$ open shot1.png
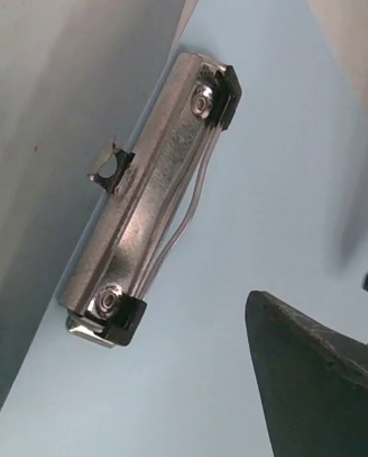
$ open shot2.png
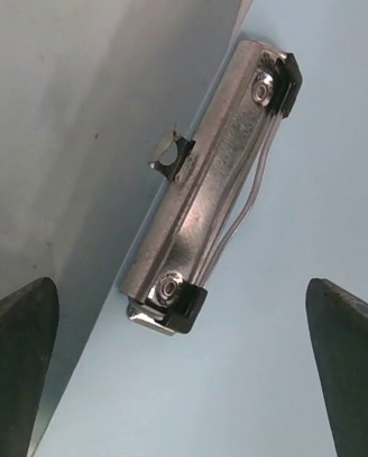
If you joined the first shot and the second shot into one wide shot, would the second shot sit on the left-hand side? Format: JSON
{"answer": "yes"}

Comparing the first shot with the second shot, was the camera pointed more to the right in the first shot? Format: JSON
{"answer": "yes"}

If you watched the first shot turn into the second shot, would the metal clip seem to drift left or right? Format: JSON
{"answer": "right"}

